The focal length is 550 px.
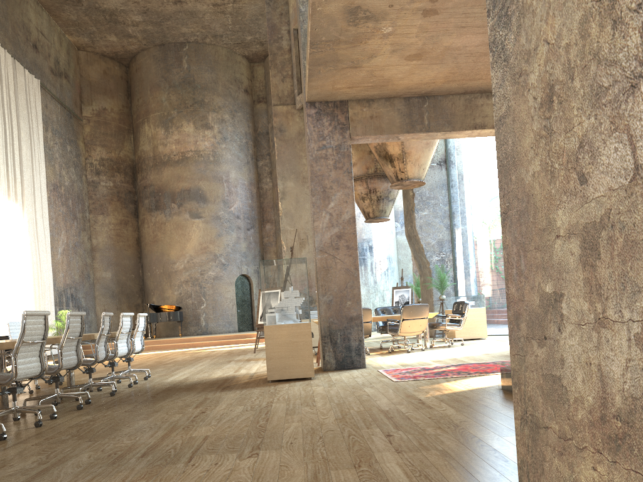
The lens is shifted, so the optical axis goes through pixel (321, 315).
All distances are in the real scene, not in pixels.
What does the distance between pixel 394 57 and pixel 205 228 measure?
15.4 metres

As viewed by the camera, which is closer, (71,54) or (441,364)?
(441,364)

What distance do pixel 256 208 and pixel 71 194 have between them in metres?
6.94

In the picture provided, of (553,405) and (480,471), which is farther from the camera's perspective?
(480,471)

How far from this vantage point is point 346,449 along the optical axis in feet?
10.8

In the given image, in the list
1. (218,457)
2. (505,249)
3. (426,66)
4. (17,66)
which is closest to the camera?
(505,249)

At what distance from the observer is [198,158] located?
21.1 m

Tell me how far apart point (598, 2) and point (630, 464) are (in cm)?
72

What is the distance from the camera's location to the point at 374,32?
19.8 feet

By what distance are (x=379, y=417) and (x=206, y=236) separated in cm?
1805

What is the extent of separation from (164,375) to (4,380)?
4163 mm

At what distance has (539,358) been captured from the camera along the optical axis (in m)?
1.16

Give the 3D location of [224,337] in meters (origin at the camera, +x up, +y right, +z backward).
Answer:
(-0.77, -3.34, -18.99)

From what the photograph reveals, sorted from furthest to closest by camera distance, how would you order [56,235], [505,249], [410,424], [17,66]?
1. [56,235]
2. [17,66]
3. [410,424]
4. [505,249]

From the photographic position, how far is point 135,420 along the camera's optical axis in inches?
189

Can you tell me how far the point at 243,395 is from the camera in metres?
5.98

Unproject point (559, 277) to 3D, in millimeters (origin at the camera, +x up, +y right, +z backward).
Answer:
(72, 450, -1045)

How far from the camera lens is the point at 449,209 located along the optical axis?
47.5 ft

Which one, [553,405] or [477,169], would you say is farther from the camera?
[477,169]

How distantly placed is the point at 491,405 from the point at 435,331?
9.51 metres

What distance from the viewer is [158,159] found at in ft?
69.9

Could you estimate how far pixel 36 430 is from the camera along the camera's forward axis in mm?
4641

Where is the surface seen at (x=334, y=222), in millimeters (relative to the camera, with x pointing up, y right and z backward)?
(1333, 184, -7894)
